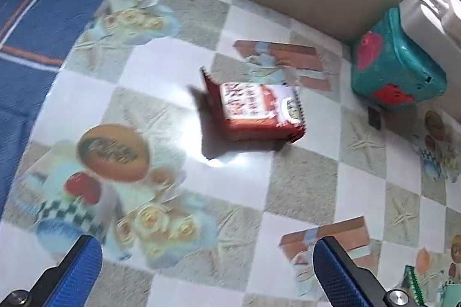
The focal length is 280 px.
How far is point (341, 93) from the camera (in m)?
0.255
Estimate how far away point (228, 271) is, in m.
0.186
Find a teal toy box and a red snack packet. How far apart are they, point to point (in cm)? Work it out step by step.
Teal toy box: at (394, 71), depth ~ 20.3 cm
Red snack packet: at (260, 112), depth ~ 19.6 cm
Gap across the image ~ 13.7 cm
Depth gap = 20.3 - 19.6 = 0.7 cm
Straight-line distance = sqrt(gap across the image**2 + depth gap**2) = sqrt(13.7**2 + 0.7**2) = 13.7 cm
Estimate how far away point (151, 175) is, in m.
0.191
